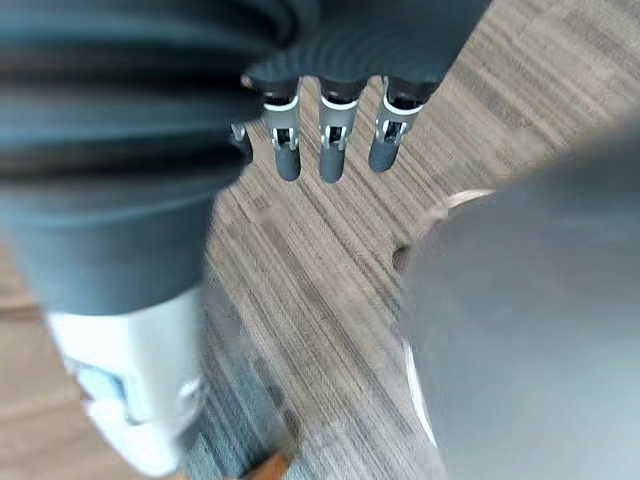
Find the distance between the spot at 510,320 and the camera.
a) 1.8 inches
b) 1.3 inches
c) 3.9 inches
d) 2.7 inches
c) 3.9 inches
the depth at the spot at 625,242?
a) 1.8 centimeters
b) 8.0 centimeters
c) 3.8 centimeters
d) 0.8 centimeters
b) 8.0 centimeters
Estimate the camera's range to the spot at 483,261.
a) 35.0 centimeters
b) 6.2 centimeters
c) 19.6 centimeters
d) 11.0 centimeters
d) 11.0 centimeters
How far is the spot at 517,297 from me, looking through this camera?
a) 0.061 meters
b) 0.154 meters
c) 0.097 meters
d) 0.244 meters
c) 0.097 meters
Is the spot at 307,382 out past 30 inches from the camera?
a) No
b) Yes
a) No
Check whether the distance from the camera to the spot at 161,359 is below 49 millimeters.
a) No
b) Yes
a) No
